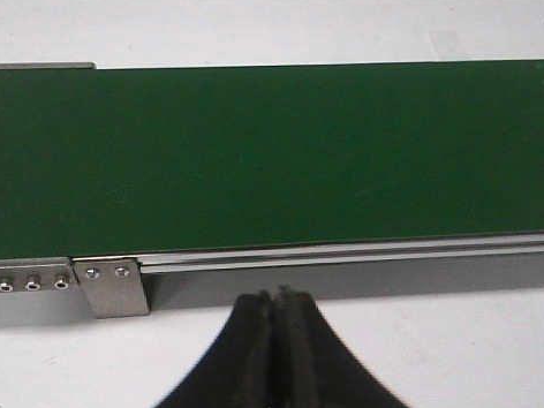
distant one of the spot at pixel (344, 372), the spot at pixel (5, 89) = spot at pixel (5, 89)
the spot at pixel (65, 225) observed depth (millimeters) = 316
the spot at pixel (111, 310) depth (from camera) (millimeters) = 351
